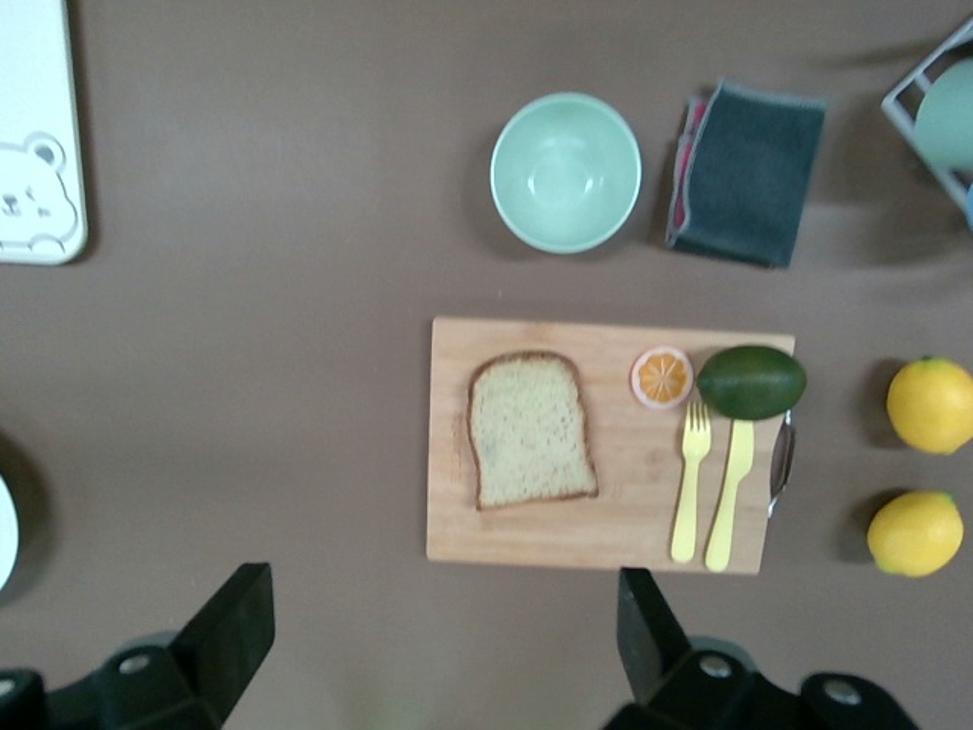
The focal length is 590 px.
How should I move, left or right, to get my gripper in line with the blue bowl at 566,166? Right.
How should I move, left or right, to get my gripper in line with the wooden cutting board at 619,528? Right.
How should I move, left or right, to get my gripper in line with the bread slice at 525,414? Right.
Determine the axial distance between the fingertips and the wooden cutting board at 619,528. 39 cm.
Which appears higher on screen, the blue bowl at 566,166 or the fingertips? The blue bowl at 566,166.
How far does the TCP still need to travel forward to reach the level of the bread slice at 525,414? 38 cm.
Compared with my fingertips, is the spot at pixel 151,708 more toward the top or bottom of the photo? Bottom.
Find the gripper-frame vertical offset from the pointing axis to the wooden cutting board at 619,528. Down 14 cm.
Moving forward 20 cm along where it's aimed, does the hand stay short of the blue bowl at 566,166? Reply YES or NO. YES.
